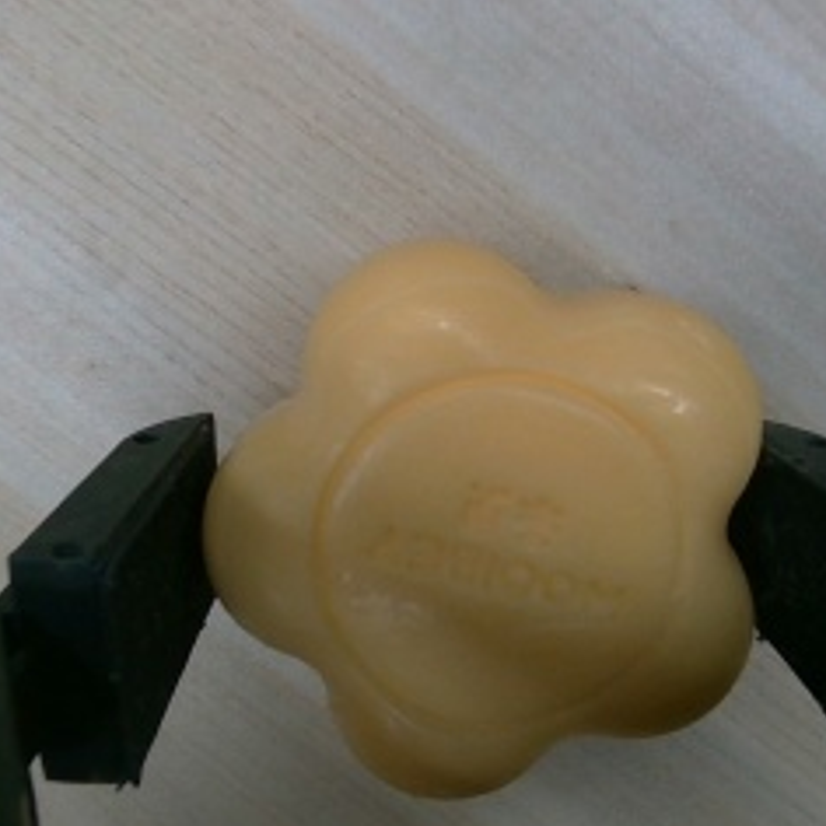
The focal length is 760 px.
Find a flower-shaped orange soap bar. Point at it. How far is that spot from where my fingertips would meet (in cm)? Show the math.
Where the fingertips would meet: at (461, 460), depth ≈ 11.2 cm
Flower-shaped orange soap bar: at (470, 502), depth ≈ 6.8 cm
Forward = object depth − fingertip depth = 6.8 − 11.2 = -4.4 cm
Right of the fingertips ≈ -0.3 cm
Down from the fingertips ≈ 0.1 cm
Distance = √(forward² + right² + down²) = √((-4.4)² + (-0.3)² + 0.1²) = 4.4 cm
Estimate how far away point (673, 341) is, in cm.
7.1
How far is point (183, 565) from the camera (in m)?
0.08
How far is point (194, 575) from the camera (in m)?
0.09
